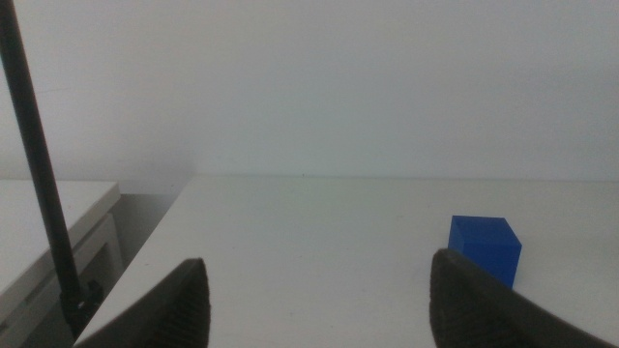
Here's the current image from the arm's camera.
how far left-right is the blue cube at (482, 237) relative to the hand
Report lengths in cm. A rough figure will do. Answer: For the blue cube at (482, 237): 15cm to the right.
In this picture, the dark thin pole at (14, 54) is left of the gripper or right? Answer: Pretty sure it's left.
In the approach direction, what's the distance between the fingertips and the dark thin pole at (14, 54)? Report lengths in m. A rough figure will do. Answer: The dark thin pole at (14, 54) is 0.31m ahead.
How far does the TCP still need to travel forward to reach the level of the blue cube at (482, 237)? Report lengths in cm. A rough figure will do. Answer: 25cm along the approach axis.
